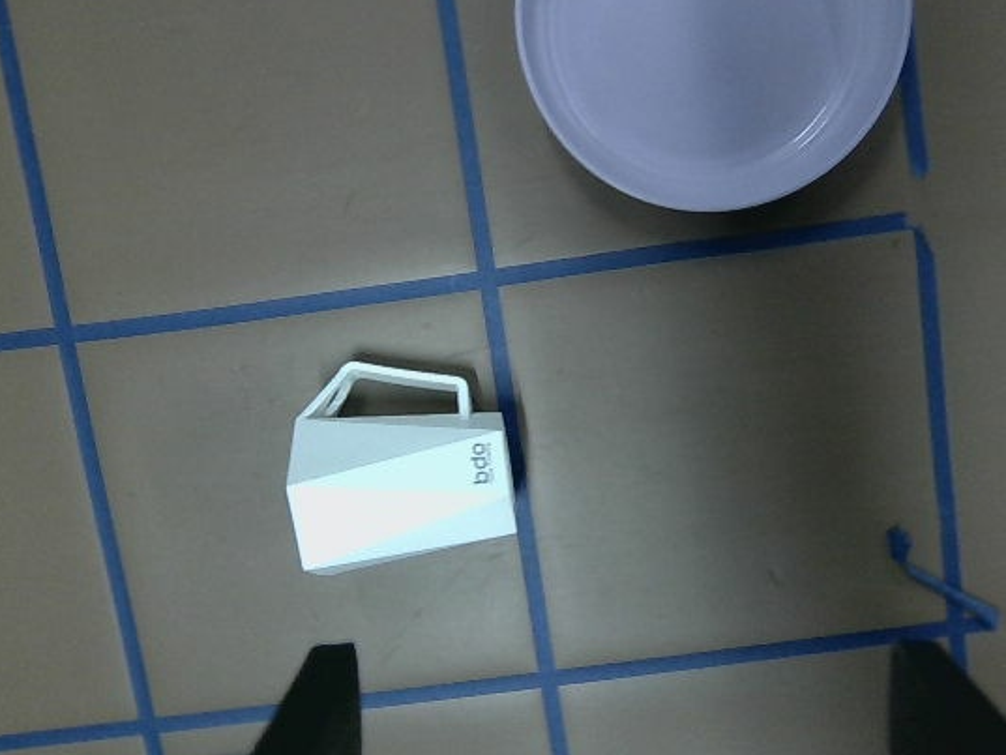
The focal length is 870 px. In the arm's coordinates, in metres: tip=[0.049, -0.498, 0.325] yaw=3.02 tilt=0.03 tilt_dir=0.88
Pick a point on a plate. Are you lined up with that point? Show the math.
Plate: pixel (712, 36)
Spot straight below the gripper: (592, 368)
Error right in the picture: about 0.064 m
Error up in the picture: about 0.177 m
Picture right, in the arm's axes = (cos(yaw), sin(yaw)) = (cos(3.02), sin(3.02)) = (-0.993, 0.121)
Picture up, in the arm's axes = (-sin(yaw), cos(yaw)) = (-0.121, -0.993)
Move = error right * picture right + error up * picture up = 0.064 * (-0.993, 0.121) + 0.177 * (-0.121, -0.993) = (-0.085, -0.168) m
Goal = tip + move = (0.049, -0.498) + (-0.085, -0.168) = (-0.036, -0.666) m
Length of the move = sqrt((-0.085)^2 + (-0.168)^2) = 0.188 m
Lined up (within 0.02 m)? 0.188 >= 0.02, so no
